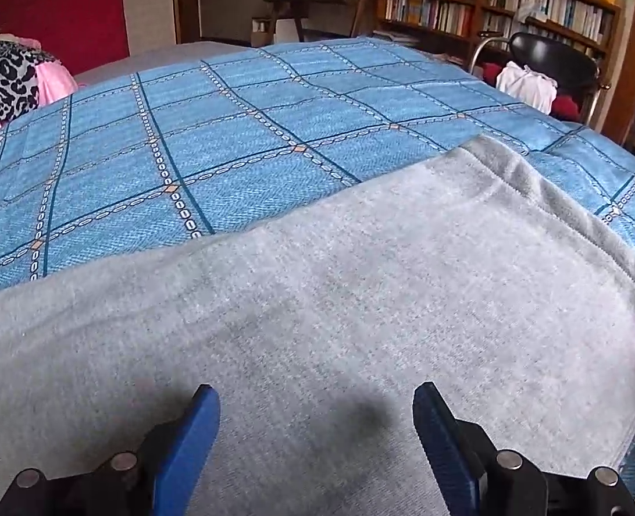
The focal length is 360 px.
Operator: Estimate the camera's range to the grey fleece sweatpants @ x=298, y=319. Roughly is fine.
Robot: About 16 cm
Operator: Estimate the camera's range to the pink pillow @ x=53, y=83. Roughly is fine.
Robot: About 72 cm
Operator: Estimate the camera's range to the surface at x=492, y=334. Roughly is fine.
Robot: About 15 cm
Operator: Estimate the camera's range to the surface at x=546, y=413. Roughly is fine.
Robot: About 12 cm
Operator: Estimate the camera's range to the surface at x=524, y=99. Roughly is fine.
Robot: About 110 cm
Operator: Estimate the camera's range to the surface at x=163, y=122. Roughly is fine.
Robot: About 42 cm
